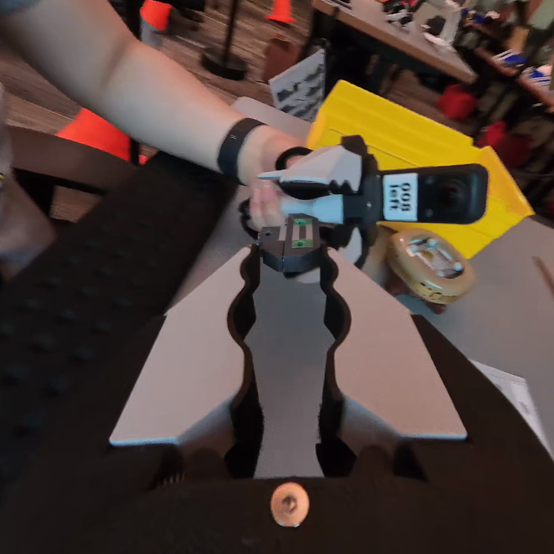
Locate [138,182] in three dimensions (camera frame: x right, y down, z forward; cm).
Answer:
(-13.5, -9.5, 33.5)

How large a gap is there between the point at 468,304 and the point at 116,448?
1.425 feet

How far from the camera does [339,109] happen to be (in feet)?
1.781

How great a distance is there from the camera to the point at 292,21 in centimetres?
434.0

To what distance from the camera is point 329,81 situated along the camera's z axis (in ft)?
5.715

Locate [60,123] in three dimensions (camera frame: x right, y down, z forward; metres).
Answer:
(-0.979, -0.706, 1.565)

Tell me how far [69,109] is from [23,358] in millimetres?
1906

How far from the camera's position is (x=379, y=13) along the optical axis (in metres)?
1.712

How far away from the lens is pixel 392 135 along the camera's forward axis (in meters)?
0.552

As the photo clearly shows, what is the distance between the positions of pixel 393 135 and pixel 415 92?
464.2 cm

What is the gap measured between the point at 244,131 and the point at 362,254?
16.9 cm

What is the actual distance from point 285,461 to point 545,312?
0.444 m

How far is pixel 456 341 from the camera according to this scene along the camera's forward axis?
1.154 feet

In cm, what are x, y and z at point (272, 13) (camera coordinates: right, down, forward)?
(-3.4, -348.8, 432.9)

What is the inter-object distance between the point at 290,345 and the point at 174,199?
185mm

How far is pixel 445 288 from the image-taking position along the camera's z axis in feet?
1.052

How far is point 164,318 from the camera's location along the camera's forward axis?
9.5cm

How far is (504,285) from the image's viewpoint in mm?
456
